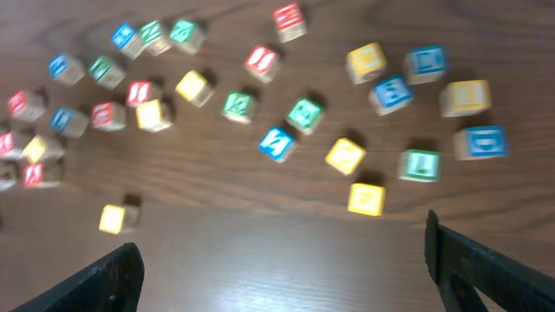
How far left or right of the fingertips is the yellow block @ <367, 196> (cm)?
Answer: Should be 9.7 cm to the right.
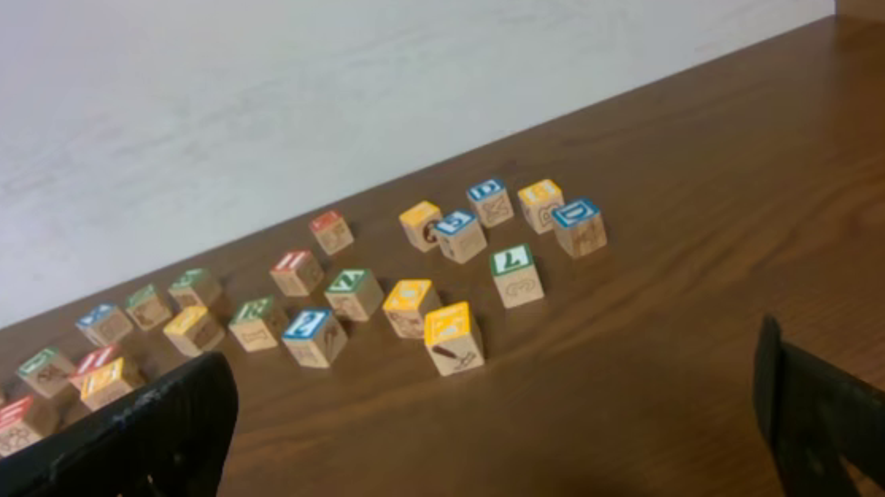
How far left or right of the fingertips is the yellow block @ <447, 321> (cm)?
Answer: Should be 2.6 cm to the left.
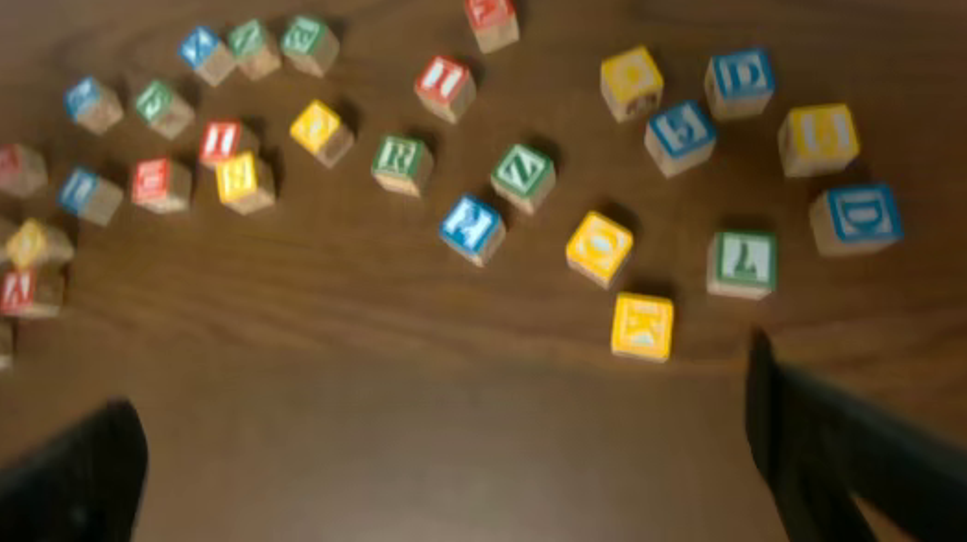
How far left or right of the fingertips is the yellow block @ <643, 323> (cm)?
Answer: Should be 11.9 cm to the right.
